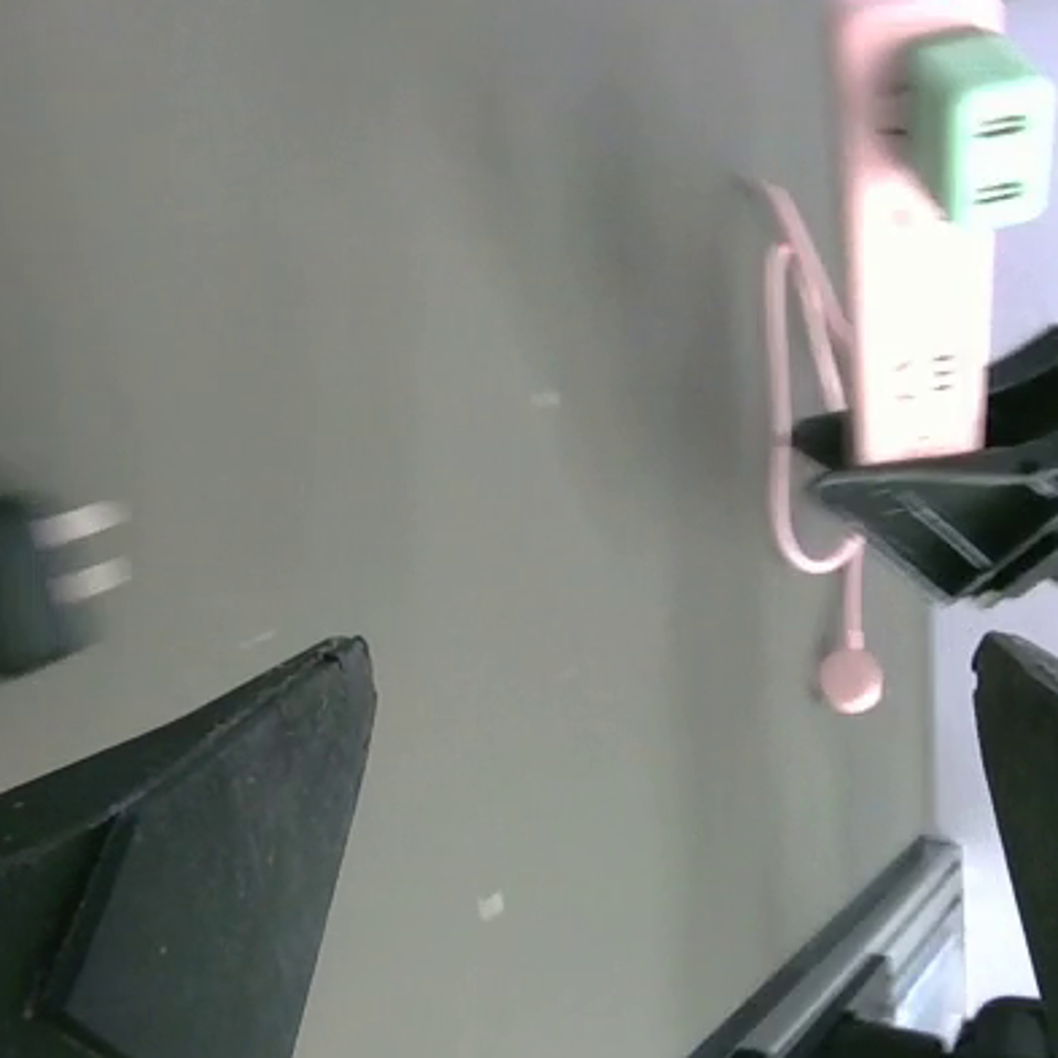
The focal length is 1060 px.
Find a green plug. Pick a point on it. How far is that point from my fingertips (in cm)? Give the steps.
Where the fingertips would meet: at (669, 659), depth ≈ 14.9 cm
Green plug: at (981, 111), depth ≈ 26.5 cm
Ahead = object depth - fingertip depth = 26.5 - 14.9 = 11.6 cm
Right of the fingertips ≈ 8.0 cm
Down from the fingertips ≈ -12.4 cm
Total distance = sqrt(ahead^2 + right^2 + down^2) = sqrt(11.6^2 + 8.0^2 + (-12.4)^2) = 18.8 cm
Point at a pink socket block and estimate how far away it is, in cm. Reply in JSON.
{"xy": [922, 273], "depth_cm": 34.2}
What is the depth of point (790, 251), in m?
0.607
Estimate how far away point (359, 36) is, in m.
0.320
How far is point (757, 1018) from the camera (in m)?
0.567
